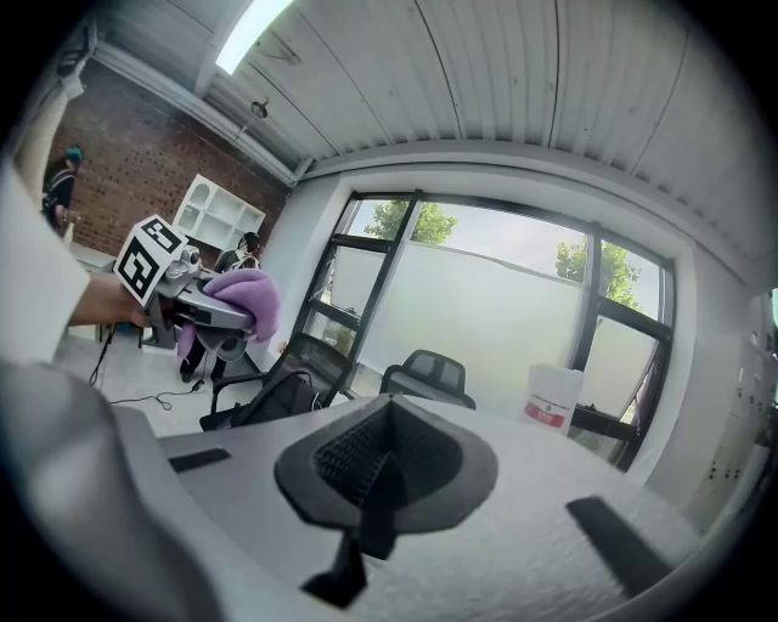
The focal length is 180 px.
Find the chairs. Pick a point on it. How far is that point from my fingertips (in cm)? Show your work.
Where the fingertips would meet: pixel (380, 391), depth: about 10.7 cm
Chairs: pixel (428, 369), depth: about 97.7 cm
Forward = object depth - fingertip depth = 97.7 - 10.7 = 87.0 cm
Right of the fingertips: about 21.4 cm
Down from the fingertips: about 30.4 cm
Straight-line distance = sqrt(forward^2 + right^2 + down^2) = sqrt(87.0^2 + 21.4^2 + 30.4^2) = 94.6 cm
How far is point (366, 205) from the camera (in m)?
2.209
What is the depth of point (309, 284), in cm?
210.6
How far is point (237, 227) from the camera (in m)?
1.806
